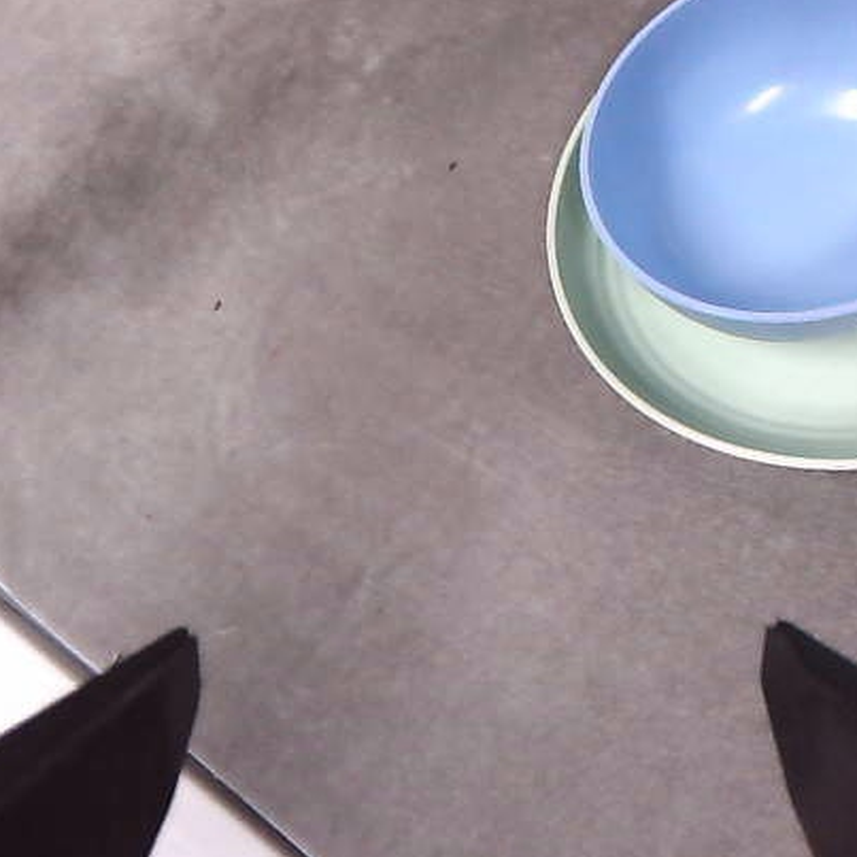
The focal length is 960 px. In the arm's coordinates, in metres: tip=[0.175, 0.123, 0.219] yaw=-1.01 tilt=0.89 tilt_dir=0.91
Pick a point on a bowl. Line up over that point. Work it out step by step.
Bowl: pixel (804, 120)
Spot straight below the gripper: (732, 798)
Error right in the picture ~ 0.053 m
Error up in the picture ~ 0.239 m
Picture right, in the arm's axes = (cos(yaw), sin(yaw)) = (cos(-1.01), sin(-1.01)) = (0.532, -0.847)
Picture up, in the arm's axes = (-sin(yaw), cos(yaw)) = (0.847, 0.532)
Move = error right * picture right + error up * picture up = 0.053 * (0.532, -0.847) + 0.239 * (0.847, 0.532) = (0.231, 0.082) m
Goal = tip + move = (0.175, 0.123) + (0.231, 0.082) = (0.406, 0.205) m
Distance to move = sqrt(0.231**2 + 0.082**2) = 0.245 m
Lined up before moving (within 0.02 m)? 0.245 >= 0.02, so no
